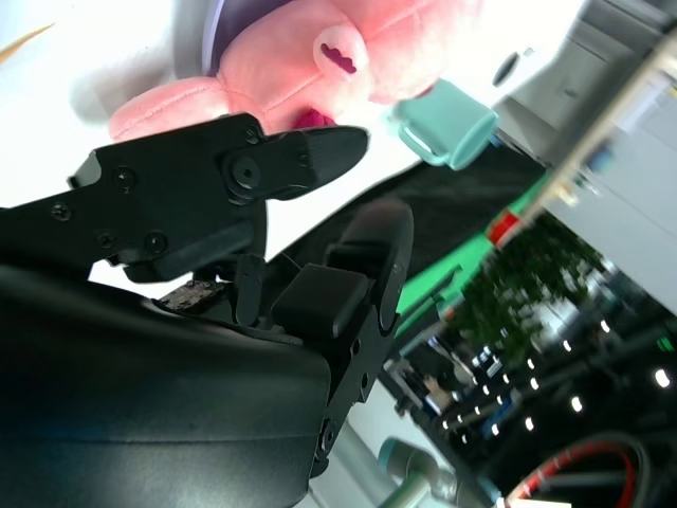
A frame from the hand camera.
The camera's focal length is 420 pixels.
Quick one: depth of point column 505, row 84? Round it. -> 0.67 m.
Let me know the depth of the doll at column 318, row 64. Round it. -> 0.21 m.
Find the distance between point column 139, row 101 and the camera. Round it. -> 0.22 m.
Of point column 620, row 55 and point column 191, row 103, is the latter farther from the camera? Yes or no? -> No.
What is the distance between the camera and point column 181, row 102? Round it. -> 0.23 m.
